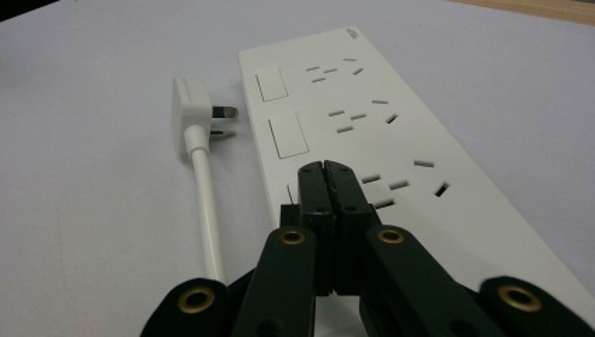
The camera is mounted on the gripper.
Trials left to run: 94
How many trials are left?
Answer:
94 trials
Quick one: depth of the spot at <59, 44>?
Answer:
0.310 m
How far back from the lens is the white power strip at pixel <379, 132>?
Answer:
0.138 m
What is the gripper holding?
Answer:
The gripper's jaws are closed and don't appear to be holding anything.
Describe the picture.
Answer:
A black robotic gripper is in front of a white power strip lying on a pale surface, with a white plug and cable to its left.
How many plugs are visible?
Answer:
There is one plug.
